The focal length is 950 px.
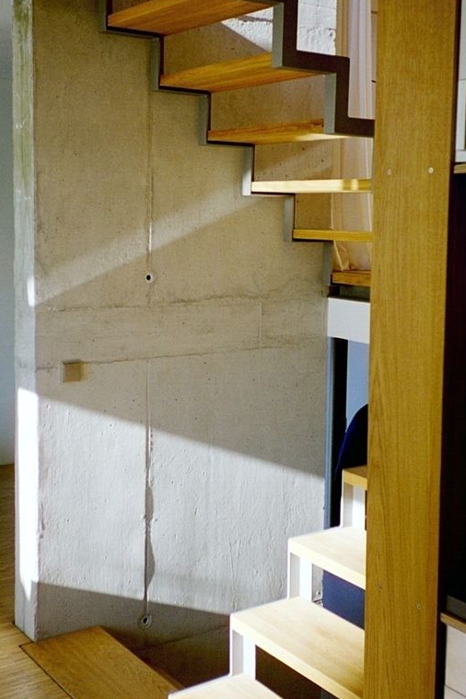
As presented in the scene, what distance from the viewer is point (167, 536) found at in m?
4.54

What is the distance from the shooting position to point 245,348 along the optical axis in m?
4.73

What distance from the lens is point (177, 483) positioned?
4.54 metres

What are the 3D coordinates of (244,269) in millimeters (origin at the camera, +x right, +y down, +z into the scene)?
(57, -394, 4668)

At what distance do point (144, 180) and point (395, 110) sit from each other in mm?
2062

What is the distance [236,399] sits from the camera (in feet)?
15.5

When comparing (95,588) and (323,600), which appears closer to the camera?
(95,588)

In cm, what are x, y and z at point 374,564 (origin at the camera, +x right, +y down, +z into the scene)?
(37, 57, 255)

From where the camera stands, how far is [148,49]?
4.17 m

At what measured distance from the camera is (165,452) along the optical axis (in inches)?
177

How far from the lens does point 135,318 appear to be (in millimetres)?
4311

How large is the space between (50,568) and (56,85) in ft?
6.80

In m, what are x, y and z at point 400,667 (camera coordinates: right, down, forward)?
(0.43, 0.82, 2.51)

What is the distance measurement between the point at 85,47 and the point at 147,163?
0.57m

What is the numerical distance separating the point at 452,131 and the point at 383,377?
2.12 feet

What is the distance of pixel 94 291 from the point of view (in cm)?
416

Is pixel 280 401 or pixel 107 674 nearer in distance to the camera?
pixel 107 674

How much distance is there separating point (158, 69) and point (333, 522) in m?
2.60

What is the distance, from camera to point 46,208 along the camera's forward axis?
13.0ft

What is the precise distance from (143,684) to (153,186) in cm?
212

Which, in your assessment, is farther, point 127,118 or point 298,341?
point 298,341
